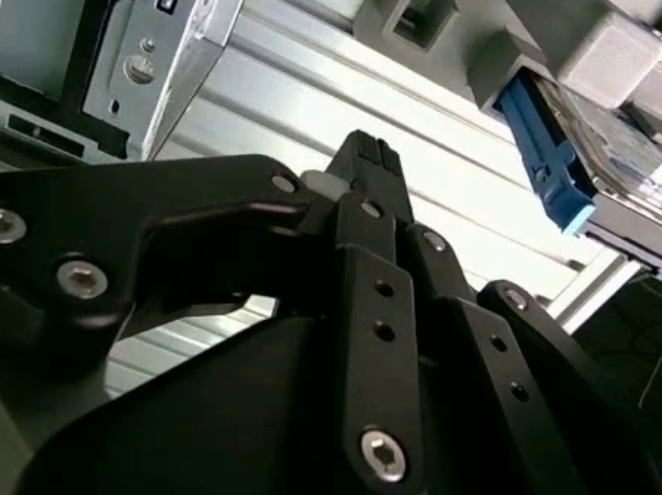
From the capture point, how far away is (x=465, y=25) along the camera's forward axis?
0.326 meters

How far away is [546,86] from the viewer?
0.297m

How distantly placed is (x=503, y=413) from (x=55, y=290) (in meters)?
0.059

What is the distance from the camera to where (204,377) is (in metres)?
0.074

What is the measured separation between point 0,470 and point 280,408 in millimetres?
32

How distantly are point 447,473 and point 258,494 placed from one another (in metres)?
0.027

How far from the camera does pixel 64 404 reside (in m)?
0.069

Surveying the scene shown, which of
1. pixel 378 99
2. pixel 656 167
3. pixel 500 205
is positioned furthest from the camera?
pixel 500 205

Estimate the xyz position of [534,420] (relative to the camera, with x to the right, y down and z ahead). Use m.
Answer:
(0.028, 0.024, 0.082)

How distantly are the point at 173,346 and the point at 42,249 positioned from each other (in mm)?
461

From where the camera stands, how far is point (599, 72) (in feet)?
0.650

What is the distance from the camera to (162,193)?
0.308ft

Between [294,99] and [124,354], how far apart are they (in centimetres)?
29.2

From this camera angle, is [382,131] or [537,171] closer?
[537,171]

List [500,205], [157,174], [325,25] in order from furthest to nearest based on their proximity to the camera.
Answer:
1. [500,205]
2. [325,25]
3. [157,174]

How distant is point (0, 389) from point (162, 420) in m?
0.019

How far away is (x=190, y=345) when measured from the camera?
511mm

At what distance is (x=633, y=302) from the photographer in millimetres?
1499

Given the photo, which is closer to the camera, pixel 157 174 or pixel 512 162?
pixel 157 174

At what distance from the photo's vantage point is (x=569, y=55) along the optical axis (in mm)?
198

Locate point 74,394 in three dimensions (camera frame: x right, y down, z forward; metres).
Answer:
(-0.031, 0.017, 0.071)

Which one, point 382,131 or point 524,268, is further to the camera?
point 524,268

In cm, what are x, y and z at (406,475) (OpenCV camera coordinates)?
(0.8, 2.5, 6.5)
